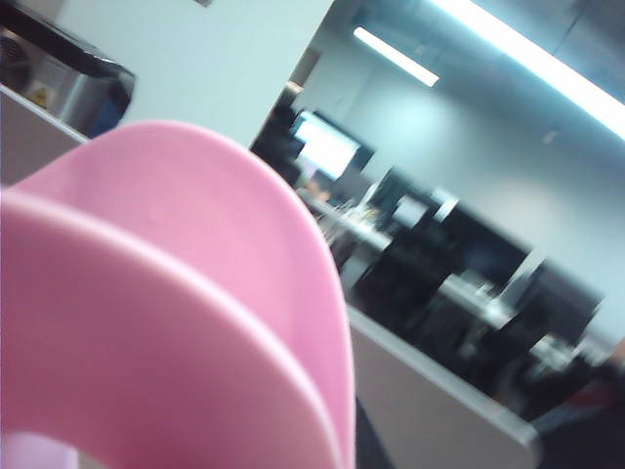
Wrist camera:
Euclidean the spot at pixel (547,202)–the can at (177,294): 4.22 metres
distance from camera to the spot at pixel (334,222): 3.33 metres
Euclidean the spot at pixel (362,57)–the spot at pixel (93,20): 3.14 metres
